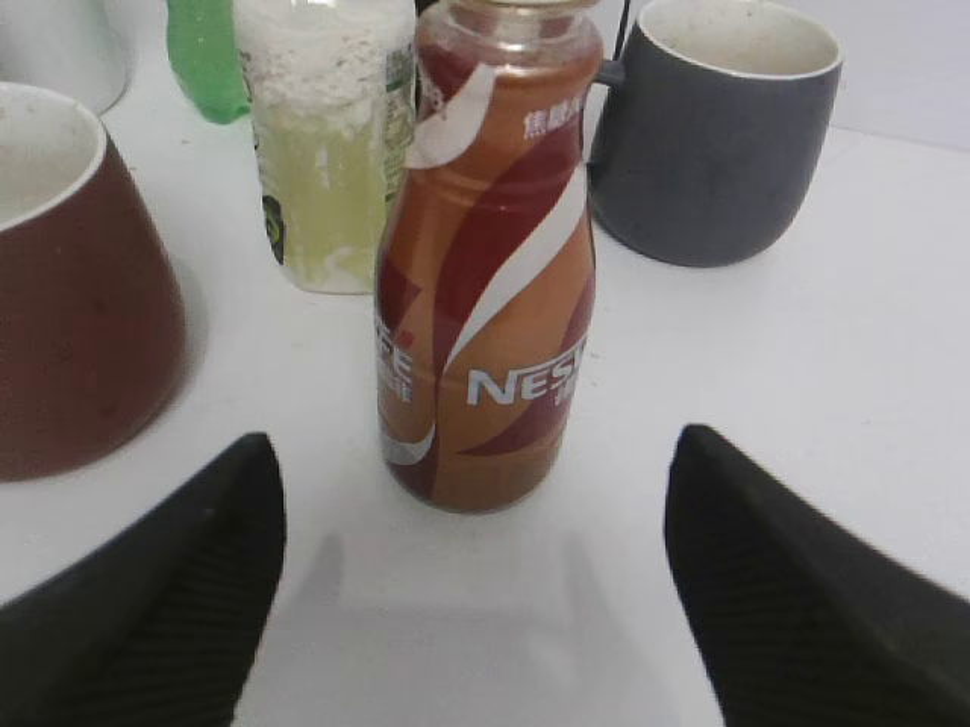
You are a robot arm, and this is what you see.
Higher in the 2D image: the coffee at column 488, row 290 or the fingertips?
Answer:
In the 2D image, the coffee at column 488, row 290 appears higher than the fingertips.
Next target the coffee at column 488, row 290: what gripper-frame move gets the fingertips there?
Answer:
The arm brings its fingertips to the coffee at column 488, row 290 by translating the gripper 0.1 inches to the right, 0.6 inches up and 1.9 inches forward.
